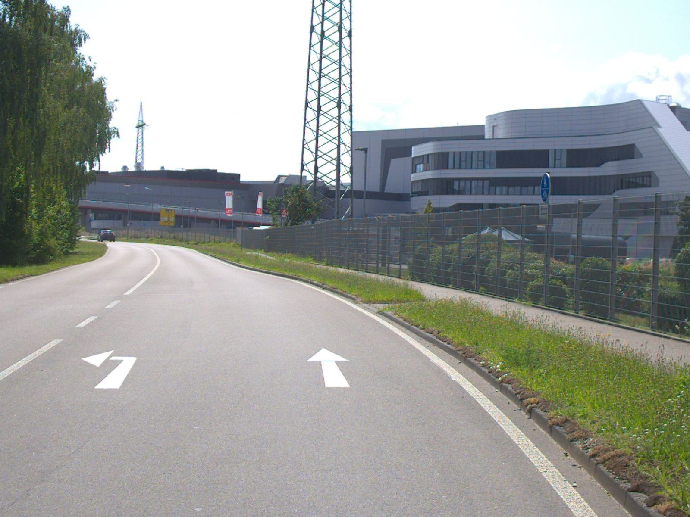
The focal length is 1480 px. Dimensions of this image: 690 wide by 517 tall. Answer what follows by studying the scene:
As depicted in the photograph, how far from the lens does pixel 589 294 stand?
27.2m

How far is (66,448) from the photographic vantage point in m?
10.5

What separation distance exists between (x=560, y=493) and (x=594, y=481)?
1.56 ft

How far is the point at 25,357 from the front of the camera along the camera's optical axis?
18.0m

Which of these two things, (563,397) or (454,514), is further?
(563,397)

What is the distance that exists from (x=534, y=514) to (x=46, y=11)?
53.6 metres

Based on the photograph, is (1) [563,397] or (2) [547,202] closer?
(1) [563,397]

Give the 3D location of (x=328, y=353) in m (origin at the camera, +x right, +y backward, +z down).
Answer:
(-0.21, -18.54, 1.19)

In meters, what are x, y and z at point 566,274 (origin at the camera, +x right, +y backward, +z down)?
(4.37, -29.26, 0.32)

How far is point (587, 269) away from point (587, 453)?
58.7 feet

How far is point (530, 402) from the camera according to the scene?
1279 cm

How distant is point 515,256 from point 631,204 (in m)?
9.88

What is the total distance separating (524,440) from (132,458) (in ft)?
9.61

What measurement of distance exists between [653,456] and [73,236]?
6348 cm

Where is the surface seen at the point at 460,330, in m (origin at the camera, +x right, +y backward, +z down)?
(1.59, -20.32, 0.98)

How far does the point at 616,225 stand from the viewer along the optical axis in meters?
25.5

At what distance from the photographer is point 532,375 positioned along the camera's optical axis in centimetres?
1409

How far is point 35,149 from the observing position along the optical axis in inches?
2314

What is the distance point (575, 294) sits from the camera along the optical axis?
28.2m

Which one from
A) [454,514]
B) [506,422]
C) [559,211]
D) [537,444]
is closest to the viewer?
[454,514]

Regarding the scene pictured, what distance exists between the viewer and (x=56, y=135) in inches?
2299

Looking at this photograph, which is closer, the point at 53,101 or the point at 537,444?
the point at 537,444

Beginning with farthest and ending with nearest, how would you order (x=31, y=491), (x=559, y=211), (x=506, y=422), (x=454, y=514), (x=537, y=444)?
(x=559, y=211)
(x=506, y=422)
(x=537, y=444)
(x=31, y=491)
(x=454, y=514)
